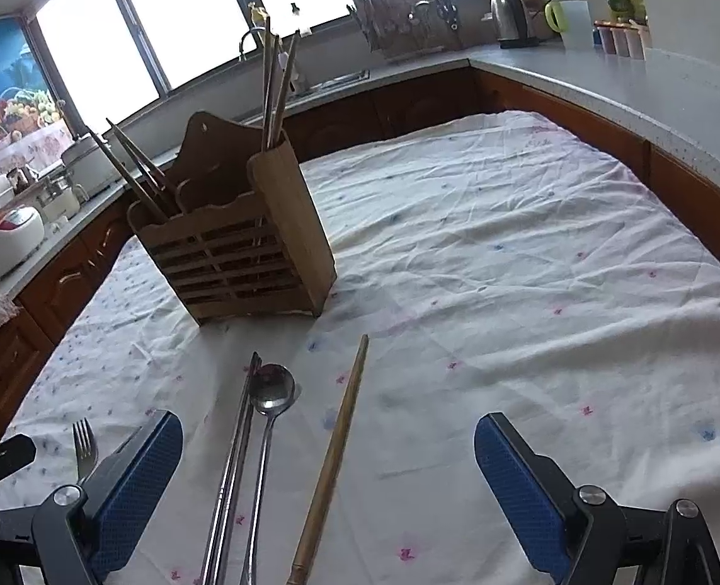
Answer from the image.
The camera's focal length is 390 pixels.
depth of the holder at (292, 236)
11.3 in
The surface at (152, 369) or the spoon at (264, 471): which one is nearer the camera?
the spoon at (264, 471)
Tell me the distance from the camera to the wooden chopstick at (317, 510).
7.1 in
